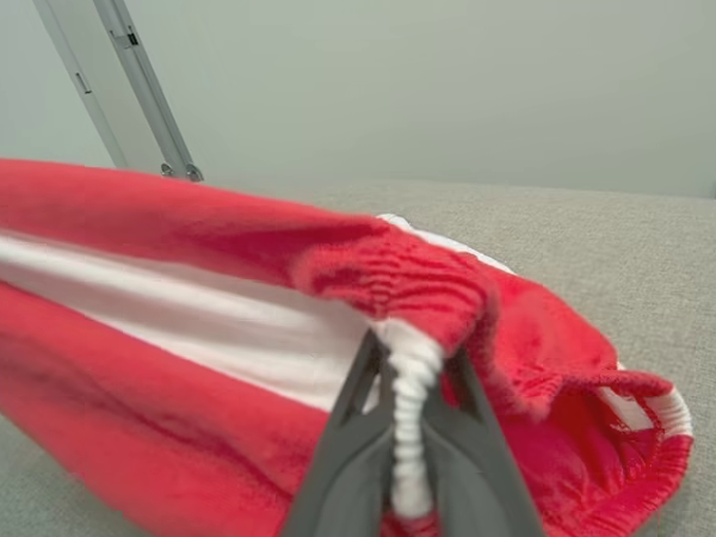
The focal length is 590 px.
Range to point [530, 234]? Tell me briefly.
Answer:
The camera is separated from point [530, 234] by 405 millimeters.
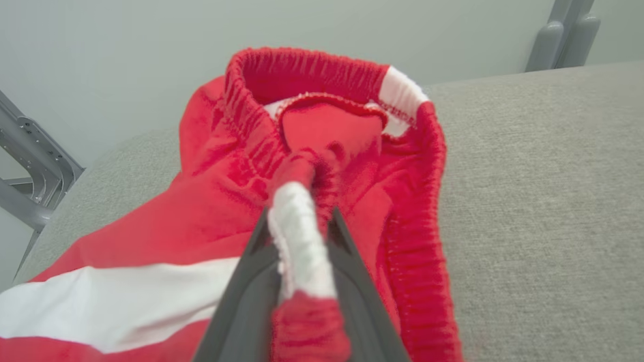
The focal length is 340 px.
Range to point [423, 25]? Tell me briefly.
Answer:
The camera is separated from point [423, 25] by 523 millimeters.
